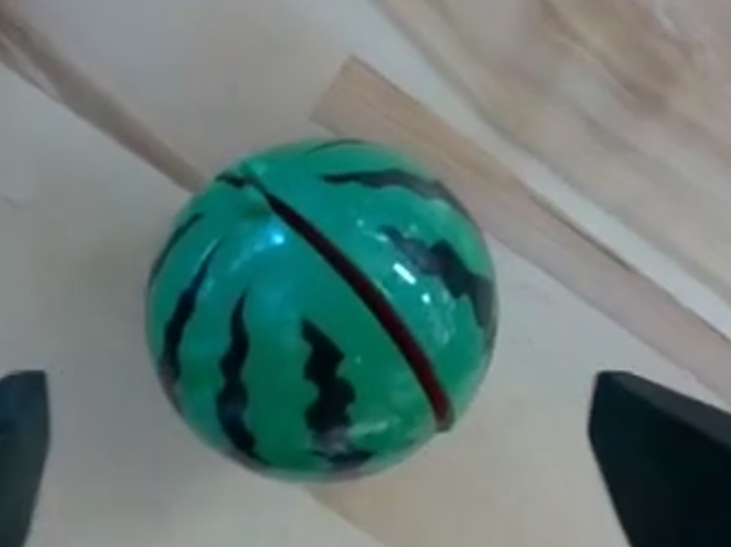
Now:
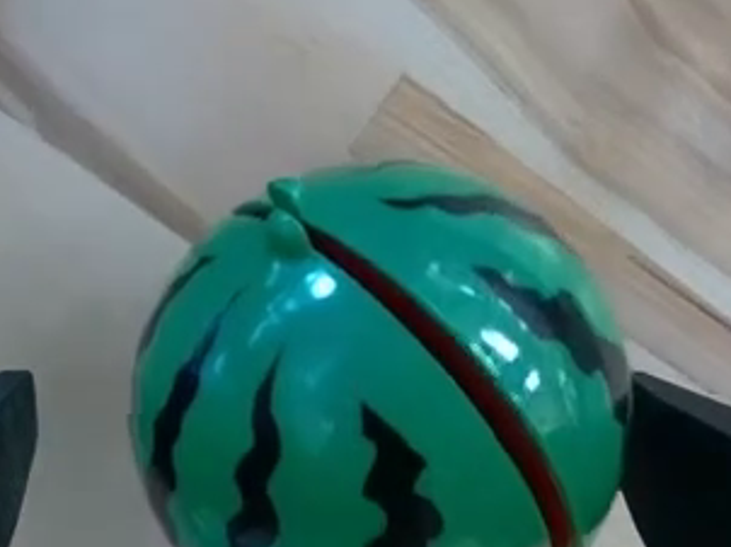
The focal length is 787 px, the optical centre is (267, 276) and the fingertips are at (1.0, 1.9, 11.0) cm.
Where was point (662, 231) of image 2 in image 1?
[555, 177]
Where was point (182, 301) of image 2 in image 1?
[182, 245]
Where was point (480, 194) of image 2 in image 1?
[394, 169]
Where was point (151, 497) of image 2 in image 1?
[161, 379]
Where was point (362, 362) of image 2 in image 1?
[304, 288]
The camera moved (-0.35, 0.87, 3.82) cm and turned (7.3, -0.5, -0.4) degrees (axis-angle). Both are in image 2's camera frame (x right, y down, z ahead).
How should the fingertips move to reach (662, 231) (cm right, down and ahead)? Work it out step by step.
In image 1: (555, 177)
Lens distortion: small
Without the rotation = (555, 177) rotated by (-7.3, 0.5, 0.4) degrees = (561, 280)
Disparity in x = 561 - 662 = -101 px
Pixels from centre = 561 - 267 = 294 px
Depth = (focal length * move right - pixels from centre * move ahead) / disparity = (787 * (-0.35) - 294 * 3.82) / (-101) = (-275.45 - 1123.08) / (-101) = -1398.53 / (-101) = 13.8 cm
Right of the camera = (x - centre x) * depth / focal length = (662 - 267) * 13.8 / 787 = 6.9 cm
Down from the camera = (y - centre y) * depth / focal length = (231 - 276) * 13.8 / 787 = -0.8 cm
From the fingertips = (right, down, depth) - fingertips = (6.9, -0.8, 13.8) - (1.0, 1.9, 11.0) = (5.9, -2.7, 2.8) cm
If I closed now, would that point be between the fingertips? no
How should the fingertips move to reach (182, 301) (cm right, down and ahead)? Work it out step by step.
In image 1: (182, 245)
Lens distortion: small
Without the rotation = (182, 245) rotated by (-7.3, 0.5, 0.4) degrees = (189, 345)
Disparity in y = 345 - 301 = 44 px
Pixels from centre = 345 - 276 = 69 px
Depth = (focal length * move down - pixels from centre * move ahead) / disparity = (787 * 0.87 - 69 * 3.82) / 44 = (684.69 - 263.58) / 44 = 421.11 / 44 = 9.6 cm
Right of the camera = (x - centre x) * depth / focal length = (182 - 267) * 9.6 / 787 = -1.0 cm
Down from the camera = (y - centre y) * depth / focal length = (301 - 276) * 9.6 / 787 = 0.3 cm
From the fingertips = (right, down, depth) - fingertips = (-1.0, 0.3, 9.6) - (1.0, 1.9, 11.0) = (-2.0, -1.6, -1.4) cm
If I closed now, would that point be between the fingertips? no
